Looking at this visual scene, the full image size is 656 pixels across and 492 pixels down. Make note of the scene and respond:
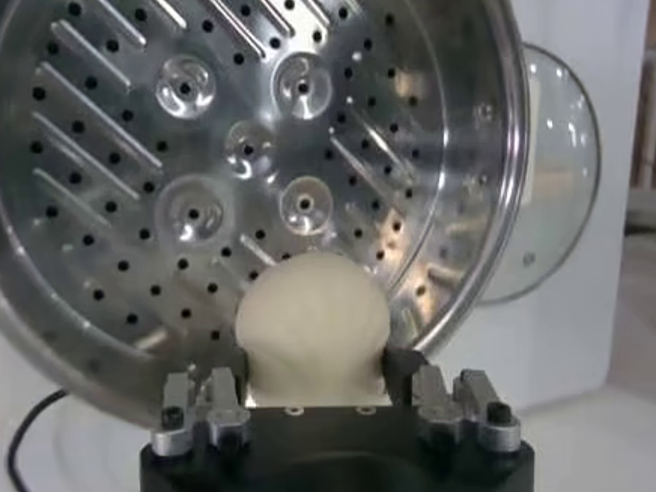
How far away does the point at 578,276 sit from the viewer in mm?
642

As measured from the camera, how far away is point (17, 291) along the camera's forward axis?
0.226m

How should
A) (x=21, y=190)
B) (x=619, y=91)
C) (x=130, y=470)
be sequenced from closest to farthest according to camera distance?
(x=21, y=190)
(x=130, y=470)
(x=619, y=91)

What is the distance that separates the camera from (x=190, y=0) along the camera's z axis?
10.71 inches

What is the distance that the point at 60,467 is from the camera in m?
0.433

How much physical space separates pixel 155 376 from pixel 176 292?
0.053 meters

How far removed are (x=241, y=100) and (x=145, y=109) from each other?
0.056 m

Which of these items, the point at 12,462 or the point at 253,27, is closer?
the point at 253,27

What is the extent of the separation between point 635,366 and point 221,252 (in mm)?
736

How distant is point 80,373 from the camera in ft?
0.719

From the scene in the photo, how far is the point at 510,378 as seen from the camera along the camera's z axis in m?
0.632

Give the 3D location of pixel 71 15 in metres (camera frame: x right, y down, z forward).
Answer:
(-0.135, -0.121, 0.250)

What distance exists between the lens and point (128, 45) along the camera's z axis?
264 millimetres

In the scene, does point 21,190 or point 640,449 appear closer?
point 21,190

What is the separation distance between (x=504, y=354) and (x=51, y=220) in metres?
0.533

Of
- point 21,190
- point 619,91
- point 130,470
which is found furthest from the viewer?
point 619,91

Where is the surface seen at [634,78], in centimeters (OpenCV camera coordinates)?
(36.5, -20.0, 61.4)

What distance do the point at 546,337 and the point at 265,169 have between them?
0.489m

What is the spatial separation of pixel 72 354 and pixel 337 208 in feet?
0.589

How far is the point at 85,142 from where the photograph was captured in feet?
0.869

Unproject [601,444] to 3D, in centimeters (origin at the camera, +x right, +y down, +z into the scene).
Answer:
(31.5, 23.0, 59.0)

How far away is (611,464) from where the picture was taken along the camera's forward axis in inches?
21.98

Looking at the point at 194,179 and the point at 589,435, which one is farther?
the point at 589,435
